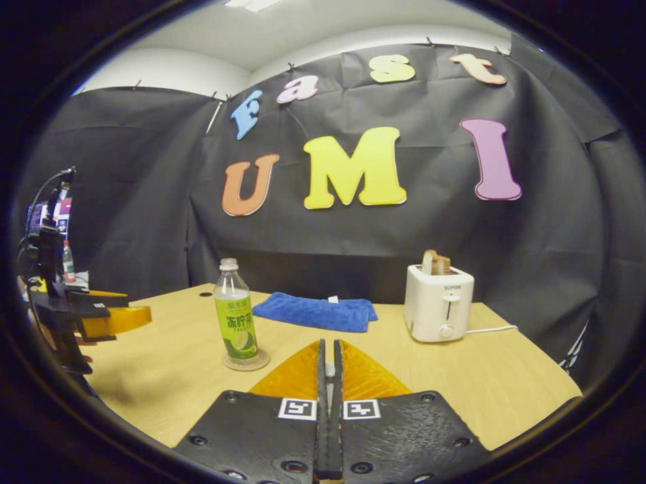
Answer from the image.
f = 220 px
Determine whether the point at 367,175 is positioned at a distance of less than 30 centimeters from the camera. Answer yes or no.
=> no
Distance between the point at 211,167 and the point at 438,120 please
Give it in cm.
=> Just about 117.2 centimeters.
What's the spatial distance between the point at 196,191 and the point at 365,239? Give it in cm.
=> Estimated: 102.7 centimeters.
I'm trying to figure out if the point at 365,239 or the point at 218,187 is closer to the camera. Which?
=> The point at 365,239.
